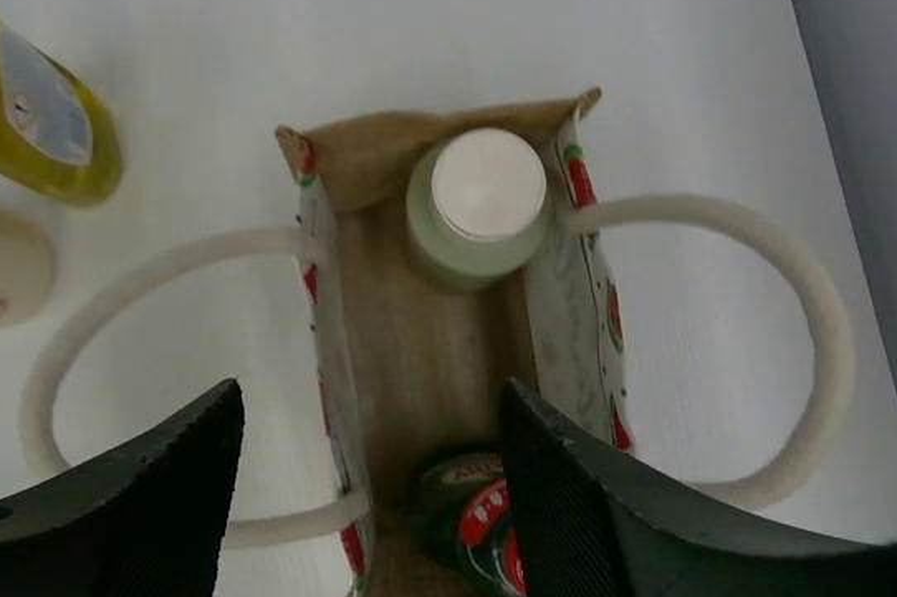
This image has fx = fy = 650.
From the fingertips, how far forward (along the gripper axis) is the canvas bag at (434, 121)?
15.4 cm
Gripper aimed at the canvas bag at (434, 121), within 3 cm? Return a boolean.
false
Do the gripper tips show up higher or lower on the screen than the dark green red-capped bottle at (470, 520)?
higher
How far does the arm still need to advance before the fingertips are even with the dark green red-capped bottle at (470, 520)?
1.6 cm
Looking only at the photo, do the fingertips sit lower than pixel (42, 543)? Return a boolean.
false
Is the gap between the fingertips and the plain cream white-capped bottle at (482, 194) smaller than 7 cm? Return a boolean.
false
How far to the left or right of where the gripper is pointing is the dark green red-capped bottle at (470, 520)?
right: 3.8 cm
